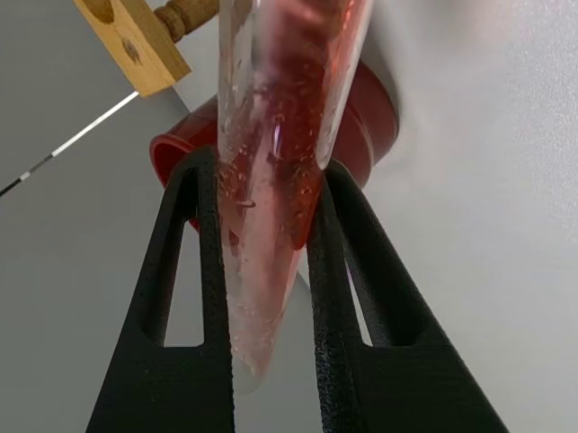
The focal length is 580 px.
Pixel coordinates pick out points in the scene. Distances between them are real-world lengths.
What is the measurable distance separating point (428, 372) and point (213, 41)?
0.970ft

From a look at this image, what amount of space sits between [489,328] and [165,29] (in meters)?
0.25

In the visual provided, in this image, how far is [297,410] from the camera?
0.52 m

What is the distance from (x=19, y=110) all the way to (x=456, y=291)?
302mm

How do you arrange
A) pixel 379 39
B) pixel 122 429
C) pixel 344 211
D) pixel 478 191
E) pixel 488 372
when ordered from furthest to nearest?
pixel 488 372 > pixel 478 191 > pixel 379 39 > pixel 344 211 > pixel 122 429

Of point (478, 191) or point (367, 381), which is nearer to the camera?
point (367, 381)

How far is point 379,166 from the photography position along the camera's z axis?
1.022 ft

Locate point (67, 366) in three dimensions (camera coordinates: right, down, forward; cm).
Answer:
(-16.2, 10.9, 41.1)

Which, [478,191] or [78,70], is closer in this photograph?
[478,191]

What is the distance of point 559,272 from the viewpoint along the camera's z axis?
27.2cm

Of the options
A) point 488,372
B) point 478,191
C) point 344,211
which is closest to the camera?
point 344,211

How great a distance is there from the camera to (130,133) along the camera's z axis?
1.376 feet

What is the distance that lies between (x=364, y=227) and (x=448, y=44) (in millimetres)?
141

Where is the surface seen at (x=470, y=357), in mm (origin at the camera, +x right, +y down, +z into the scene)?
(112, 88, 385)

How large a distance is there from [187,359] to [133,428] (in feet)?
0.04

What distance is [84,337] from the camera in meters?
0.41

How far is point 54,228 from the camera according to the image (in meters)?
0.40

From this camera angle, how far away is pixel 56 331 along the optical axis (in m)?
0.40

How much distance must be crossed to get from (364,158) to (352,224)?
0.15 meters

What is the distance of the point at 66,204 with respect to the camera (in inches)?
15.71

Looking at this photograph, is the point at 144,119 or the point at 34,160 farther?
the point at 144,119

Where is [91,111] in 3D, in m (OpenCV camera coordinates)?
(-0.143, -0.076, 0.402)

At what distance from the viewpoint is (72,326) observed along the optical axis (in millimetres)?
410
